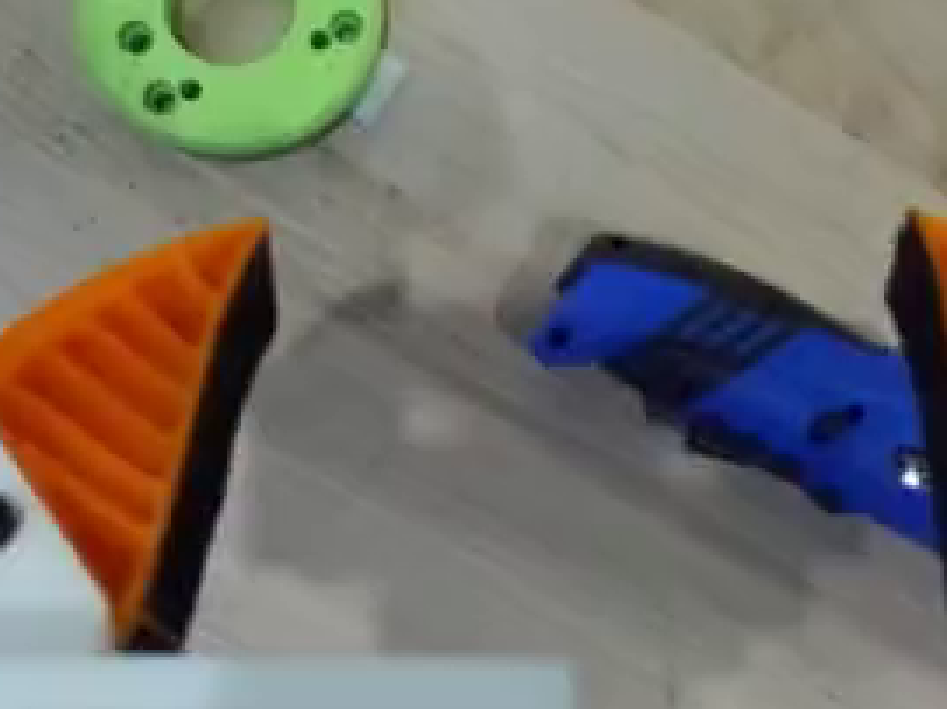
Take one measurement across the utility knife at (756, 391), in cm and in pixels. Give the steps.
Physical size ≈ 5.1 cm
Opposite edges: (724, 457), (802, 301)
Size in the image = √((802 − 724)² + (457 − 301)²) = 174 px
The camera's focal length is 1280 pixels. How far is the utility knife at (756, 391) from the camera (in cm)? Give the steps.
Depth = focal length × physical size / size in the image = 1280 × 5.1 / 174 = 37.5 cm
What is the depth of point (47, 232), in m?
0.38
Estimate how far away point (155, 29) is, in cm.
37.2
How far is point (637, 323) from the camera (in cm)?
36.7
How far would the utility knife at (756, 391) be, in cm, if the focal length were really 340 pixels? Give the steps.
Depth = focal length × physical size / size in the image = 340 × 5.1 / 174 = 10.0 cm
